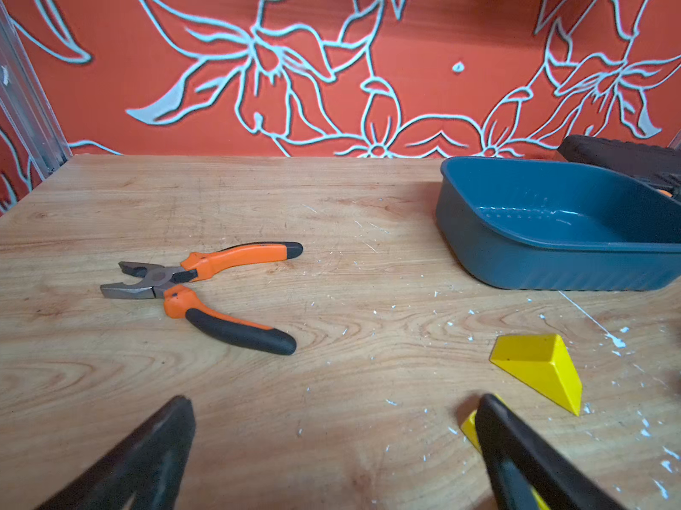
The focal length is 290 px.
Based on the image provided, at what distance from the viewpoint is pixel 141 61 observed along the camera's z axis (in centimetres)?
37.4

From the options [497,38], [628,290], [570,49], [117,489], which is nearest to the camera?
[117,489]

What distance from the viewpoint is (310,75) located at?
1.394 feet

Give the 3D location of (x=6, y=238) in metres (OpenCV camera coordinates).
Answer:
(-0.320, -0.015, 0.263)

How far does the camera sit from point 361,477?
6.30 inches

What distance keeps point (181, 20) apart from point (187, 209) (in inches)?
9.39

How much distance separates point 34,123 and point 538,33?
0.750m

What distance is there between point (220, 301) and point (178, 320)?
0.032 metres

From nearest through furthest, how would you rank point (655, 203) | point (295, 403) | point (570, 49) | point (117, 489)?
point (117, 489)
point (295, 403)
point (655, 203)
point (570, 49)

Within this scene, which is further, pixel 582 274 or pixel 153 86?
pixel 153 86

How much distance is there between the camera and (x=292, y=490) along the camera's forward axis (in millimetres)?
152

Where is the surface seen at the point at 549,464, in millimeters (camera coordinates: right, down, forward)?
(47, 44, 67)

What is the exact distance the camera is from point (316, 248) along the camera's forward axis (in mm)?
300

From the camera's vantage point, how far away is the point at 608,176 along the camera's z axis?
1.179 ft

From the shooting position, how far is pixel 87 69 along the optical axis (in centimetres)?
36.5

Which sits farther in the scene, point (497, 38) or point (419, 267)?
point (497, 38)

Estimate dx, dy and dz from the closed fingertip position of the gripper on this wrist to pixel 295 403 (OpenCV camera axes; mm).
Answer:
(-26, 41, 88)

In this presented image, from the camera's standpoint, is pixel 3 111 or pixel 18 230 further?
pixel 3 111

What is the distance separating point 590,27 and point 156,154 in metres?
0.729

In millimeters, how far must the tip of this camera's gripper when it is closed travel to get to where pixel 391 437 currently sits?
103

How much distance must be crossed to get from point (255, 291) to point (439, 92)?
1.439ft

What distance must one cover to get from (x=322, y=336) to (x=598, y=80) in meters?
0.672

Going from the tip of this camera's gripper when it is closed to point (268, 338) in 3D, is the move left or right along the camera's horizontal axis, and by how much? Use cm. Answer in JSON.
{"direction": "left", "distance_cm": 4.7}

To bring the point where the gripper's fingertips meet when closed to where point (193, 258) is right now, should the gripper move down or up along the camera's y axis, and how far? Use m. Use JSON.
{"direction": "up", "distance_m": 0.045}

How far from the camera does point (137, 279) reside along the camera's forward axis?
244 millimetres

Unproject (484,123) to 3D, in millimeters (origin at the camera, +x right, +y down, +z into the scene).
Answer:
(263, -228, 530)

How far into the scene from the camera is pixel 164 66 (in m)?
0.381
